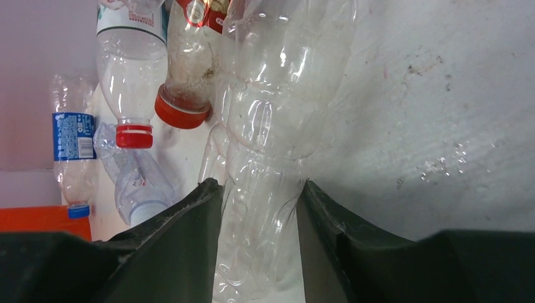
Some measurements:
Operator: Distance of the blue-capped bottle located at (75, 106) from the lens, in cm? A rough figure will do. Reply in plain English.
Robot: The blue-capped bottle located at (75, 106) appears at a camera distance of 44 centimeters.
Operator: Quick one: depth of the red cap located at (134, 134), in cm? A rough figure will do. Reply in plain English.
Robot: The red cap located at (134, 134) sits 25 centimeters from the camera.
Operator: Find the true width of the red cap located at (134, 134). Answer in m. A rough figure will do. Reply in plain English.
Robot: The width of the red cap located at (134, 134) is 0.02 meters.
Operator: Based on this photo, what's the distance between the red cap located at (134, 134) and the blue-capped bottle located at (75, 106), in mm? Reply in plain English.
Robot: The real-world distance between the red cap located at (134, 134) and the blue-capped bottle located at (75, 106) is approximately 278 millimeters.
